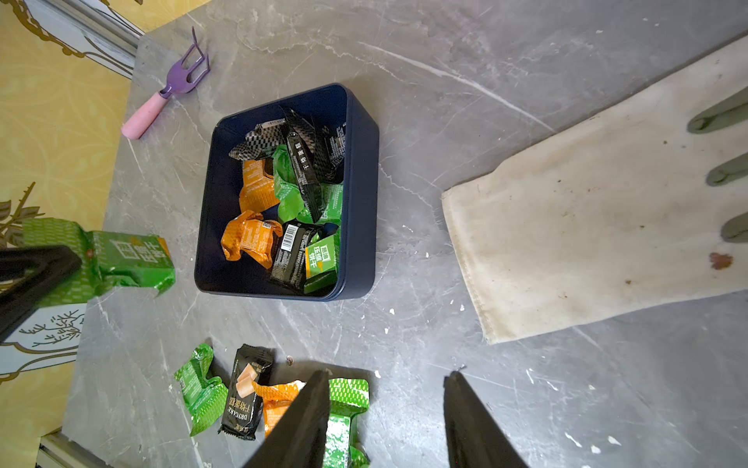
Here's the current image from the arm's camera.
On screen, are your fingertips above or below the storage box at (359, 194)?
below
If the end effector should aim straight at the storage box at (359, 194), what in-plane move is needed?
22 millimetres to the left, then 10 millimetres up
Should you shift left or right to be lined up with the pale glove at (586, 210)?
right
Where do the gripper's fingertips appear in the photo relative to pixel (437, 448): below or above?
above
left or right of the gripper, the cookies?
left
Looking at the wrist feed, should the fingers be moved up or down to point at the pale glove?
up
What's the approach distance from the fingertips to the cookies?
roughly 209 millimetres
